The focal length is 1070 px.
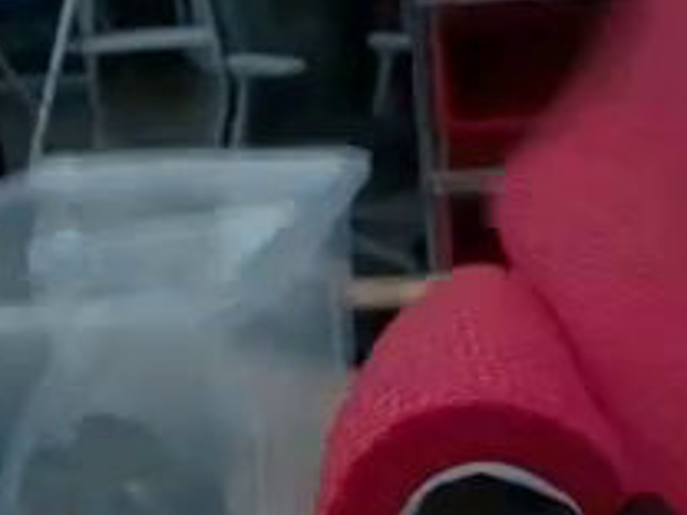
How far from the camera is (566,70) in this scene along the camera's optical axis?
194.0cm

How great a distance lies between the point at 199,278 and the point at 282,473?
0.361 ft

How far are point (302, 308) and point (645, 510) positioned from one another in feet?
1.328

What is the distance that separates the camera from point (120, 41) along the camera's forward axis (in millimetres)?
5024

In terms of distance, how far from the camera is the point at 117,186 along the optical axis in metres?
0.568

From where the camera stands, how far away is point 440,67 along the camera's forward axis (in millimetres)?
1946

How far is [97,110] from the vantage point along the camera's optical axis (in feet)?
16.916

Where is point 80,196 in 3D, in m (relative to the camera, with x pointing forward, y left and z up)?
(0.573, 0.130, 0.029)

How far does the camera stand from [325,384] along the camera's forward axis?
0.539 m

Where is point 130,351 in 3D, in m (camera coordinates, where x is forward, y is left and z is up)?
(0.358, 0.067, -0.031)

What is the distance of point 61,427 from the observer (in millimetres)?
395

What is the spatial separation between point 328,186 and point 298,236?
70mm

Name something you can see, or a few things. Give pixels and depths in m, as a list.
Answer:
- small roll (457, 460): 0.100 m

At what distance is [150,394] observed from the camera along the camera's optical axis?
41.6cm
